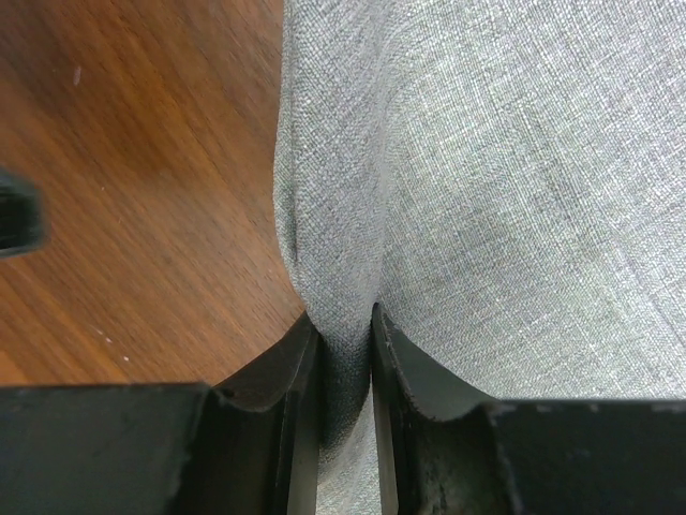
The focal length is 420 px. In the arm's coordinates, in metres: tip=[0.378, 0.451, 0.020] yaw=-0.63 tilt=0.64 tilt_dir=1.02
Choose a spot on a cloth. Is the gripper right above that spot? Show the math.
Cloth: at (479, 171)
Where the gripper would land: (347, 314)
Error right in the picture ≈ 0.041 m
Error up in the picture ≈ 0.050 m
Picture right, in the arm's axes = (cos(yaw), sin(yaw)) = (cos(-0.63), sin(-0.63)) = (0.808, -0.589)
Picture up, in the arm's axes = (-sin(yaw), cos(yaw)) = (0.589, 0.808)
Move = error right · picture right + error up · picture up = 0.041 · (0.808, -0.589) + 0.050 · (0.589, 0.808) = (0.063, 0.016) m
Goal = tip + move = (0.378, 0.451) + (0.063, 0.016) = (0.441, 0.467) m
Distance to move = √(0.063² + 0.016²) = 0.065 m
Lined up (within 0.02 m)? 0.065 ≥ 0.02, so no
